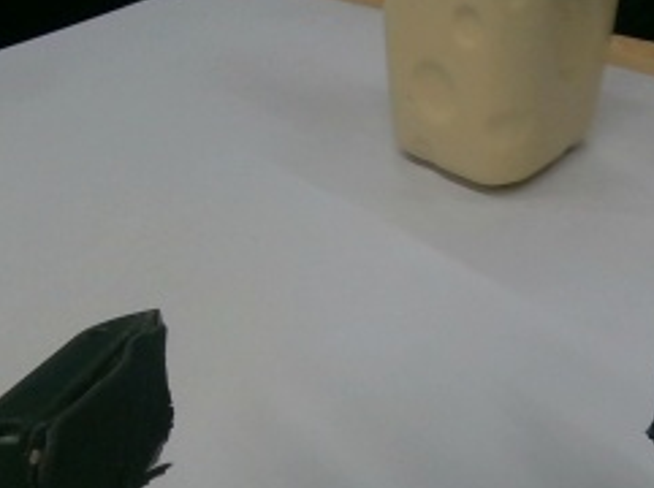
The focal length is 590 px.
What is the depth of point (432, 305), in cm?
23.5
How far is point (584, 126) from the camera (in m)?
0.29
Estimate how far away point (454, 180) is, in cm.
29.7
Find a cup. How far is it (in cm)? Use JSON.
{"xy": [492, 74], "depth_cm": 24.0}
